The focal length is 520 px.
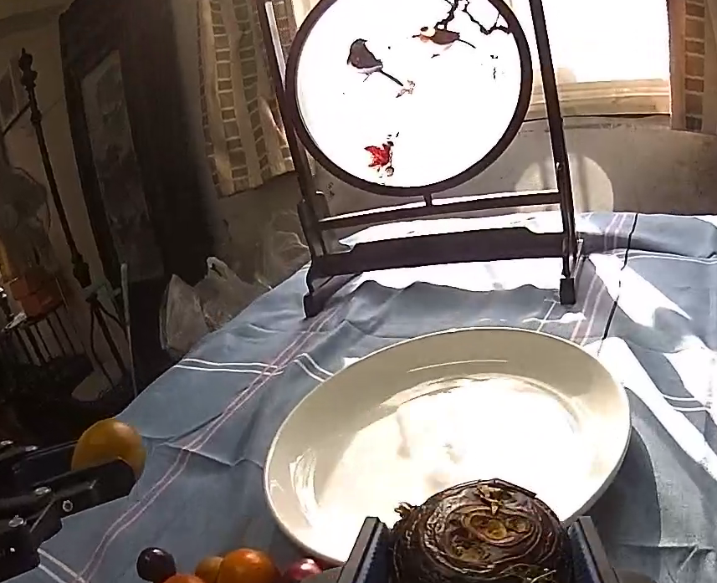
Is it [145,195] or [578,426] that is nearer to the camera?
[578,426]

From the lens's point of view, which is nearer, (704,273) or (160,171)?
(704,273)

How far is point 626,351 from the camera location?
40.1 centimetres

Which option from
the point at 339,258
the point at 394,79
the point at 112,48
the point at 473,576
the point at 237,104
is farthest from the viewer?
the point at 112,48

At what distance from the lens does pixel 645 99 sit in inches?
40.78

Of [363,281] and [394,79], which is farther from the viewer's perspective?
[363,281]

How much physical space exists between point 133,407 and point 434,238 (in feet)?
1.434

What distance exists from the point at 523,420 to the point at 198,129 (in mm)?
1743

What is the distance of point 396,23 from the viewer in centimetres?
57.5

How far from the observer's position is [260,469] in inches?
15.36

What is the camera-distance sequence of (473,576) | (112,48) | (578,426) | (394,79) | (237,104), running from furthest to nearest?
(112,48) → (237,104) → (394,79) → (578,426) → (473,576)

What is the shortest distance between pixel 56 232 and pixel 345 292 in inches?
81.84

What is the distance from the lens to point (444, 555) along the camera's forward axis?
3.91 inches

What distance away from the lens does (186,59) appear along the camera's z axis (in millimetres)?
1666

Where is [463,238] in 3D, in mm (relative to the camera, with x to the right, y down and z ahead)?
(132, -69, 649)

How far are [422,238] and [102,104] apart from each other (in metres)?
1.663

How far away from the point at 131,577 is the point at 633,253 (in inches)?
26.21

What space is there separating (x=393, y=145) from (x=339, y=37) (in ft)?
0.534

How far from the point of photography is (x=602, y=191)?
1.177m

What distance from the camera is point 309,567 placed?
0.253 metres

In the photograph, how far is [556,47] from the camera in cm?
114.8

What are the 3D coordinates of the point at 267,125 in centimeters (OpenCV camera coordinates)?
(-26.8, -46.6, 137.7)

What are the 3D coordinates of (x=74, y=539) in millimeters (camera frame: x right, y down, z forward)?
(-283, 205, 392)
